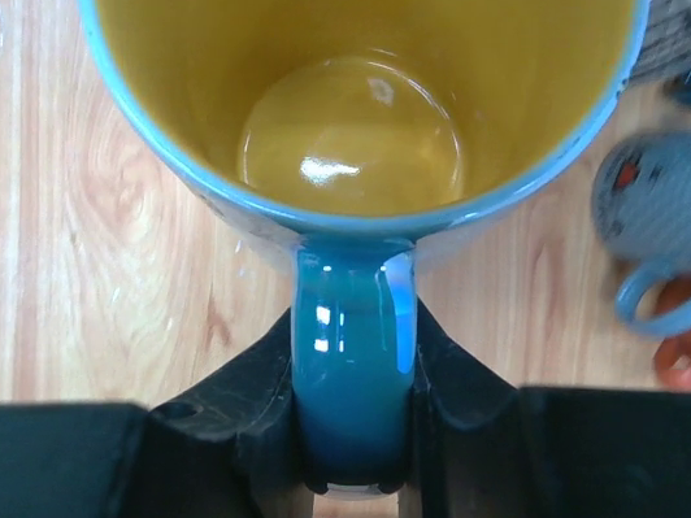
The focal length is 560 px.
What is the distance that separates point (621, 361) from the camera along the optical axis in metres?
0.292

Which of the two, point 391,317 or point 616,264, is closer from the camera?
point 391,317

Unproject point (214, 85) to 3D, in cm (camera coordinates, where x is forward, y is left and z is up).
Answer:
(13.5, 3.2, 4.3)

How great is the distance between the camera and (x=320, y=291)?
84mm

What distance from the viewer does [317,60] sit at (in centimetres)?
16.8

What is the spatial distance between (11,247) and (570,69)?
21.6 centimetres

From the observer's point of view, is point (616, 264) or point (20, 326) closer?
point (20, 326)

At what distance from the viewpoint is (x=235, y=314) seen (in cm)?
24.6

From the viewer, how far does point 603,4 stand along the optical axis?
0.291 feet

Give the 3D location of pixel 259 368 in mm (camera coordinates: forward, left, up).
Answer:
(94, 14, -18)

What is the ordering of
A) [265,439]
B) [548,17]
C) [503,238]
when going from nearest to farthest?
[265,439], [548,17], [503,238]

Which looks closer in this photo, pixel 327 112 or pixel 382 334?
pixel 382 334

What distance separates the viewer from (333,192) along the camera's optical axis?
166 millimetres

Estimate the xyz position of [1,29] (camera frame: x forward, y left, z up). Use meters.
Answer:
(0.209, 0.130, 0.087)

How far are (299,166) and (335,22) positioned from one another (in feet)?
0.140

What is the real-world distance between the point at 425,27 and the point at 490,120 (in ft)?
0.100

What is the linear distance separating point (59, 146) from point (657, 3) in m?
0.225

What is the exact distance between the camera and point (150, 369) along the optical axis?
0.242 m

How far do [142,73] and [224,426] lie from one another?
57 millimetres

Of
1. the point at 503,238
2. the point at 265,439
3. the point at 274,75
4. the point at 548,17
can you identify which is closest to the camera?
the point at 265,439

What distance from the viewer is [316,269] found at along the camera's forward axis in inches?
3.32

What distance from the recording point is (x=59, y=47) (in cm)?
21.4
